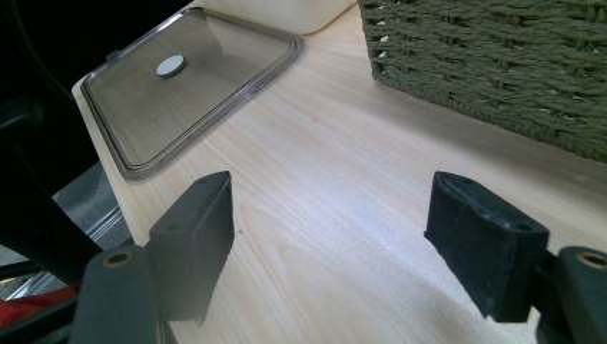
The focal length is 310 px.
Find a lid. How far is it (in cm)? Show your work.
Pixel: (182, 76)
Edge pixels: (104, 136), (257, 26)
Size in pixels = √((257 − 104)² + (136 − 26)²) = 188 px
Real size ≈ 20.1 cm
Distance = focal length × real size ÷ size in pixels = 310 × 20.1 ÷ 188 = 33.1 cm
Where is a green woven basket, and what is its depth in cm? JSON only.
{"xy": [503, 60], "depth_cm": 14.4}
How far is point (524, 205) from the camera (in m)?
0.140
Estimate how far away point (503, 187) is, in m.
0.149
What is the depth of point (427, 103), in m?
0.198
